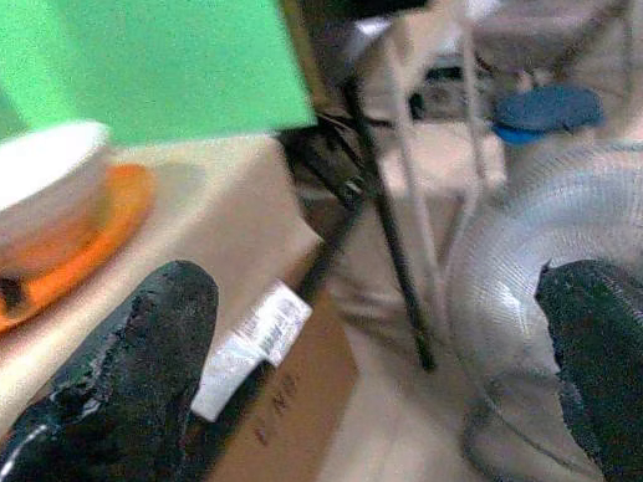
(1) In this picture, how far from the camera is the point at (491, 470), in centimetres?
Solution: 79 centimetres
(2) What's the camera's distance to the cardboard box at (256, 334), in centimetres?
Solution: 42 centimetres
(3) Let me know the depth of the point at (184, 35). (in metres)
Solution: 0.42 metres
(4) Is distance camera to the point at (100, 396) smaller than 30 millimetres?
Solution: no
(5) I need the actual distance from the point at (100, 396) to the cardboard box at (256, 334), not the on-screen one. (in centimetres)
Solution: 36 centimetres
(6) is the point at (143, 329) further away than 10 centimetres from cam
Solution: no
